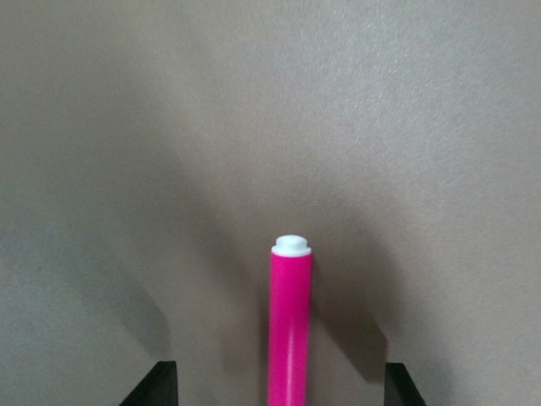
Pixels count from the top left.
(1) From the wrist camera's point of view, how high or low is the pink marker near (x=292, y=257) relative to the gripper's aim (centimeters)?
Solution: up: 6 cm
